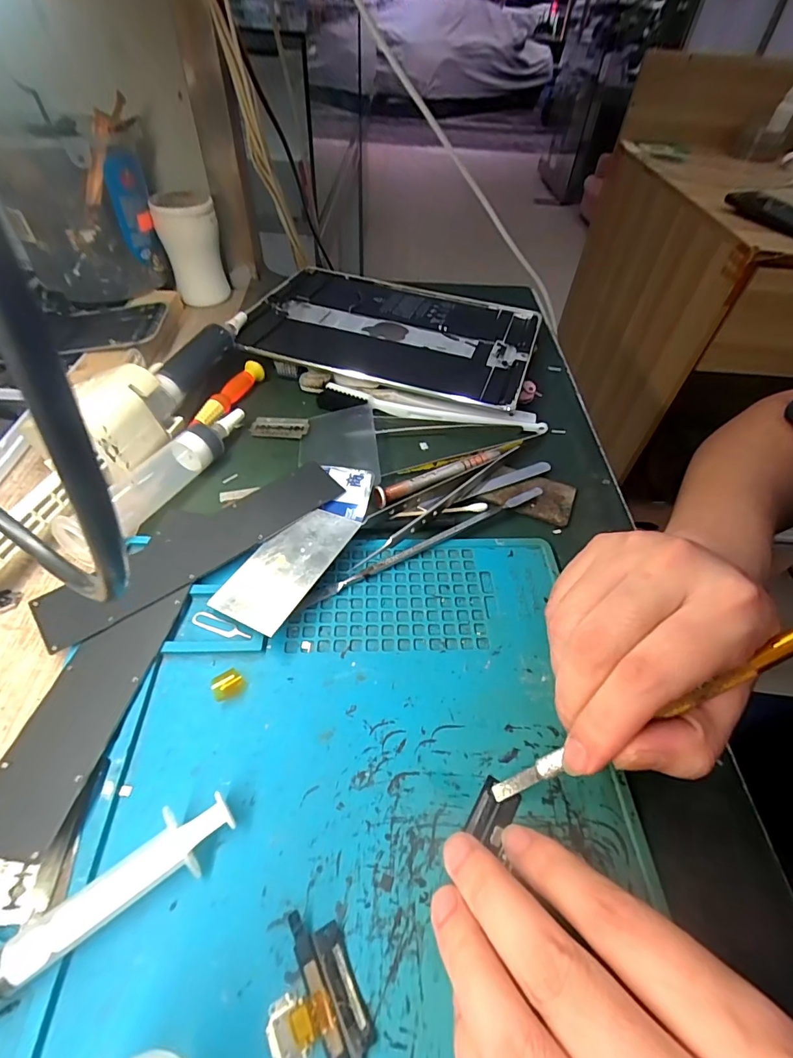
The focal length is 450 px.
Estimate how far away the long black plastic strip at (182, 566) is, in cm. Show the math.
Endpoints: (40, 630), (323, 468)
Physical size ≈ 18.3 cm
Size in the image = √((323 - 40)² + (630 - 468)²) = 326 px
Distance = focal length × physical size / size in the image = 450 × 18.3 / 326 = 25.3 cm
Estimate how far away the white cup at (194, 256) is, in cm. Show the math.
Endpoints: (176, 192), (205, 308)
Physical size ≈ 11.3 cm
Size in the image = √((205 - 176)² + (308 - 192)²) = 120 px
Distance = focal length × physical size / size in the image = 450 × 11.3 / 120 = 42.4 cm
